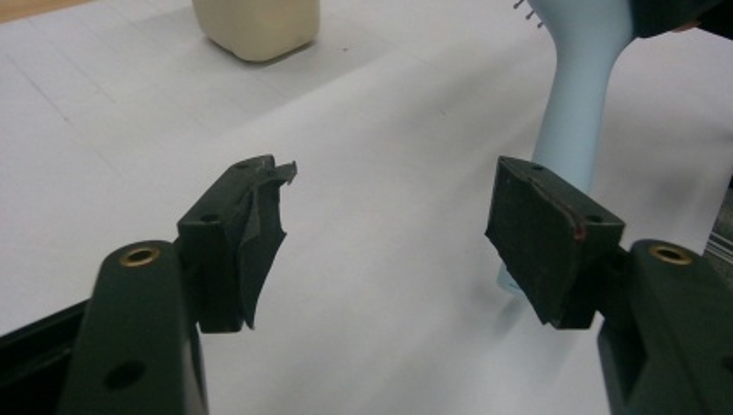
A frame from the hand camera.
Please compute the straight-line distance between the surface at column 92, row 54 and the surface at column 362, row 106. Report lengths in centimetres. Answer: Straight line: 21.5 cm.
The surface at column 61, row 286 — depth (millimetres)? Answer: Somewhere near 174 mm.
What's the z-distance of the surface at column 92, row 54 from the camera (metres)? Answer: 0.290 m from the camera.
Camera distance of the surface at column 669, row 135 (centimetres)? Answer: 28.8 cm, roughly.
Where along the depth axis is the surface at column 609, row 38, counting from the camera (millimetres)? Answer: I'd say 137 mm.
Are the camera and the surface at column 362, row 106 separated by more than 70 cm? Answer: No
